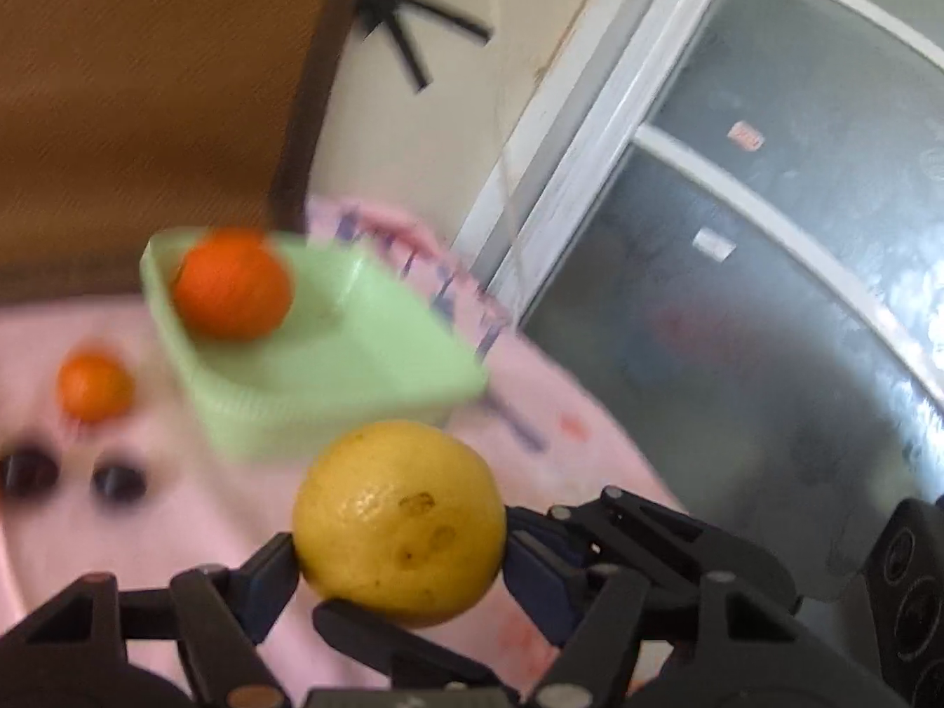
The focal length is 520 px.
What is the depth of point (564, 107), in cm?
48.6
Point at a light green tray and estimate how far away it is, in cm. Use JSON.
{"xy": [341, 374], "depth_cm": 32.9}
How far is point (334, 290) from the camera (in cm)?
36.8
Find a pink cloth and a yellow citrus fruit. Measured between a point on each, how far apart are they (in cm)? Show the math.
Pink cloth: at (151, 542), depth ≈ 19.0 cm
Yellow citrus fruit: at (400, 521), depth ≈ 11.6 cm
Gap in the image plane ≈ 10.6 cm
Depth gap = 19.0 − 11.6 = 7.4 cm
Distance = √(gap in the image plane² + depth gap²) = √(10.6² + 7.4²) = 12.9 cm
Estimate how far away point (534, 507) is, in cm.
30.5
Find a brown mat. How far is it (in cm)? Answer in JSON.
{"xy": [81, 100], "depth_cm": 25.2}
